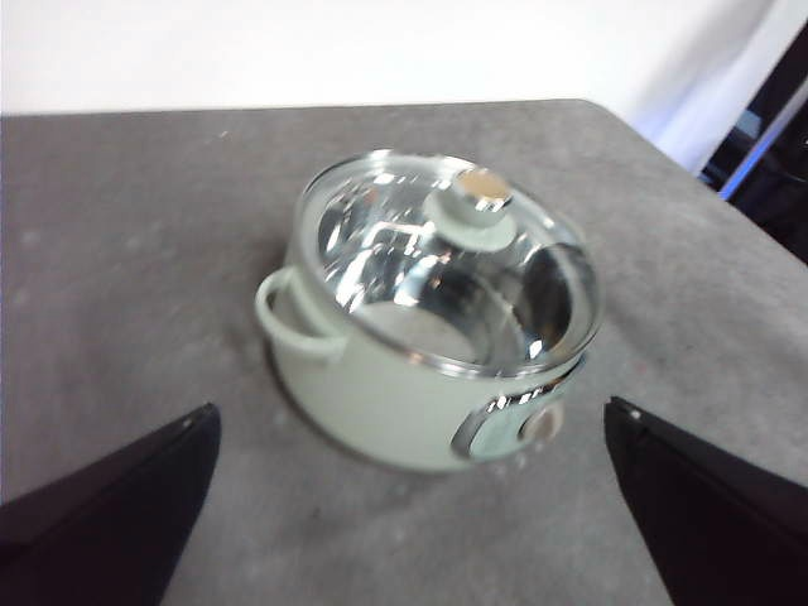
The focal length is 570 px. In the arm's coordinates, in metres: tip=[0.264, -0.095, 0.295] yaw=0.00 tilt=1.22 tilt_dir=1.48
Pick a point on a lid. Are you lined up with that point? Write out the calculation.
Lid: at (442, 265)
Spot straight below the gripper: below the image
Gap right in the image ≈ 0.077 m
Gap up in the image ≈ 0.332 m
Image right, in the arm's axes = (cos(yaw), sin(yaw)) = (cos(0.00), sin(0.00)) = (1.000, 0.000)
Image up, in the arm's axes = (-sin(yaw), cos(yaw)) = (0.000, 1.000)
Move = gap right × image right + gap up × image up = 0.077 × (1.000, 0.000) + 0.332 × (0.000, 1.000) = (0.077, 0.332) m
Goal = tip + move = (0.264, -0.095) + (0.077, 0.332) = (0.341, 0.237) m
Distance to move = √(0.077² + 0.332²) = 0.341 m
Lined up (within 0.02 m)? 0.341 ≥ 0.02, so no
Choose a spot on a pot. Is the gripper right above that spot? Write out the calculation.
Pot: at (418, 378)
Spot straight below the gripper: below the image
Gap right in the image ≈ 0.042 m
Gap up in the image ≈ 0.155 m
Image right, in the arm's axes = (cos(yaw), sin(yaw)) = (cos(0.00), sin(0.00)) = (1.000, 0.000)
Image up, in the arm's axes = (-sin(yaw), cos(yaw)) = (0.000, 1.000)
Move = gap right × image right + gap up × image up = 0.042 × (1.000, 0.000) + 0.155 × (0.000, 1.000) = (0.042, 0.155) m
Goal = tip + move = (0.264, -0.095) + (0.042, 0.155) = (0.306, 0.060) m
Distance to move = √(0.042² + 0.155²) = 0.161 m
Lined up (within 0.02 m)? 0.161 ≥ 0.02, so no
